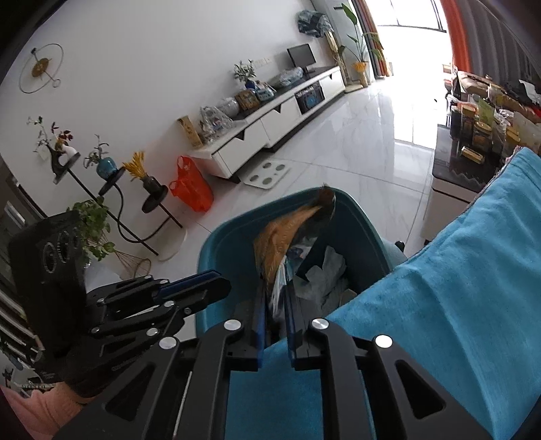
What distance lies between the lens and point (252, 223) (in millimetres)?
259

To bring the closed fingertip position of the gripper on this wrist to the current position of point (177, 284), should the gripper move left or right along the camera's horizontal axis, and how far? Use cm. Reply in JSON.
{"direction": "left", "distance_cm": 7.6}

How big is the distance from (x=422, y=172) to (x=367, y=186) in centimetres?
40.5

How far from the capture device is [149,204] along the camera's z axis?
4.031 ft

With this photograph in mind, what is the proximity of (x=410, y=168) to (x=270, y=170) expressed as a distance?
98.0 centimetres

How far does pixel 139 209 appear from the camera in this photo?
132.3 cm

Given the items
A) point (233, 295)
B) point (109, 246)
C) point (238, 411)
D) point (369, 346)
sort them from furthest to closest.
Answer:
point (109, 246) → point (233, 295) → point (238, 411) → point (369, 346)

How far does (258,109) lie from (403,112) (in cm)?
140.1

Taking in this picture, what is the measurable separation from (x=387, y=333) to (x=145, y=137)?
1620 mm

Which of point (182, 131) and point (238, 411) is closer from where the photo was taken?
point (238, 411)

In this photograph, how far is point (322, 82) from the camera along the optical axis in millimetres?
1707

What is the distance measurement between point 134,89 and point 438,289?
5.631 feet

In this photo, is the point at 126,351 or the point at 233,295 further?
the point at 233,295

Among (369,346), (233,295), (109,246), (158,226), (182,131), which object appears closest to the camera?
(369,346)

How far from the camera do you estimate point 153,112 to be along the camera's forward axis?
1119 mm

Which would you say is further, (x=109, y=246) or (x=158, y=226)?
(x=158, y=226)

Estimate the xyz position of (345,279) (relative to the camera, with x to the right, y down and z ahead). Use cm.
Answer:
(10.6, 6.5, 28.6)

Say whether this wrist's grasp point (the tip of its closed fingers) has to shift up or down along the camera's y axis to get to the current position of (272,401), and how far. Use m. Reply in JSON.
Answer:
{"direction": "down", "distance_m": 0.051}

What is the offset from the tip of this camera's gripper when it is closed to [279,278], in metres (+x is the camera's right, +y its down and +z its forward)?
(0.002, -0.015, -0.029)

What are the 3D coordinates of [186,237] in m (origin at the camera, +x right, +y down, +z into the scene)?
(-0.602, 0.018, 1.375)

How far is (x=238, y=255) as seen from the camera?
0.277 meters

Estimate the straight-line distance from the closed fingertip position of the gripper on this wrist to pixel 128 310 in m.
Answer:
0.122

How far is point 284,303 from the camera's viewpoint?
9.3 cm

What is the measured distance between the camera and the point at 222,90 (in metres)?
1.394

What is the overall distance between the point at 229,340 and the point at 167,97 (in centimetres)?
167.1

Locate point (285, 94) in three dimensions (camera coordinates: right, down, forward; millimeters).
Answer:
(112, -1180, 1466)

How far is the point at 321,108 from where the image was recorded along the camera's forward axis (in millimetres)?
1843
